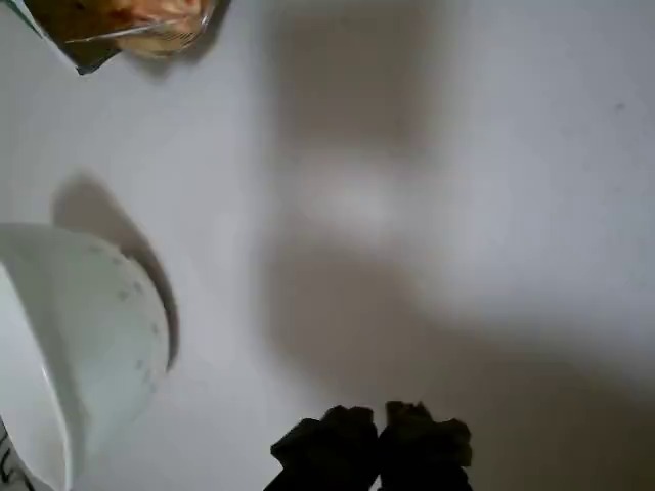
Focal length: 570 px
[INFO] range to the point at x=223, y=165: 18.3 centimeters
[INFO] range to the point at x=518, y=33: 11.5 centimeters
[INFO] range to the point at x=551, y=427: 13.8 centimeters
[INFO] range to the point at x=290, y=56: 15.4 centimeters
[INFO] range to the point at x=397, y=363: 16.3 centimeters
